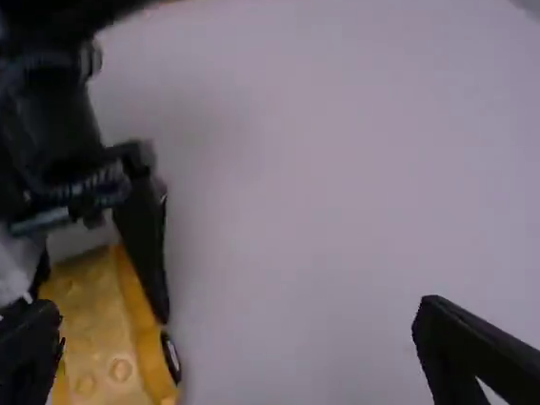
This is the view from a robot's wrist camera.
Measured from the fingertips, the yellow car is 11 cm away.
